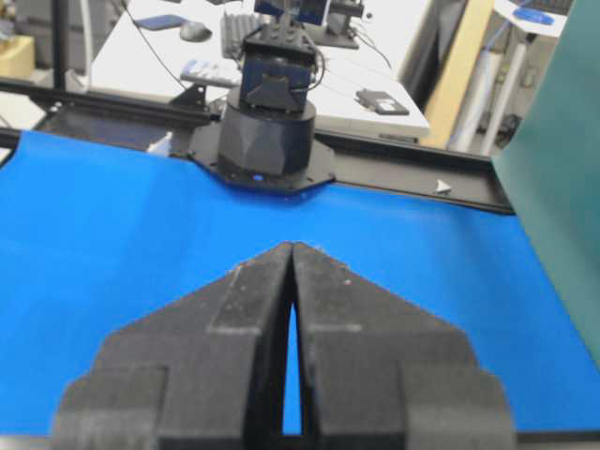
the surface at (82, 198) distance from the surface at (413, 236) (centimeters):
39.6
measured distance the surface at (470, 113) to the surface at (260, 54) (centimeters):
206.1
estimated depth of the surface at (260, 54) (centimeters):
75.5
